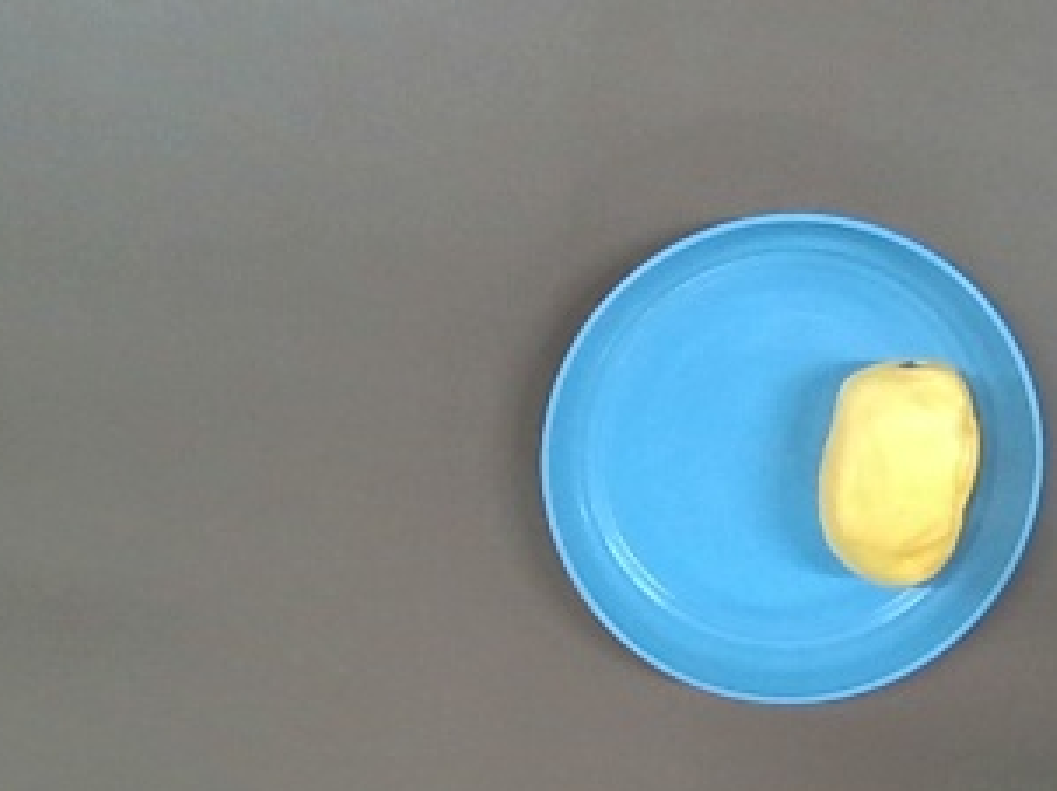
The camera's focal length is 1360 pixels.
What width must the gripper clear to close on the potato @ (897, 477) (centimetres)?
5.7 centimetres
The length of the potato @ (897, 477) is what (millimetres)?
88 millimetres
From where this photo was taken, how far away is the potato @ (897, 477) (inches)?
20.2 inches
